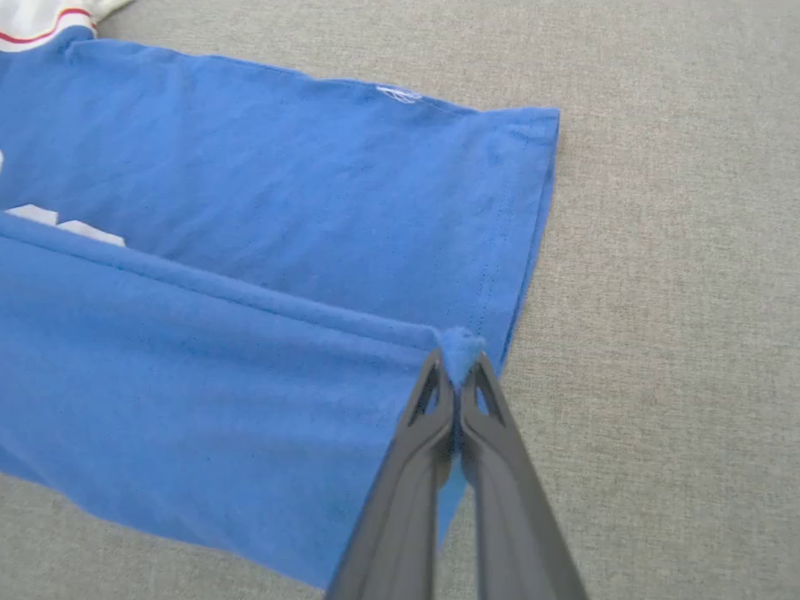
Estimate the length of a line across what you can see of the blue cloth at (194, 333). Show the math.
True size ~ 24.9 cm
Opposite edges: (160, 534), (242, 61)
Apparent size = sqrt((242 - 160)**2 + (534 - 61)**2) = 480 px
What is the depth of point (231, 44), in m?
0.26
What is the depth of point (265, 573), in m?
0.17
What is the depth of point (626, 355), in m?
0.19
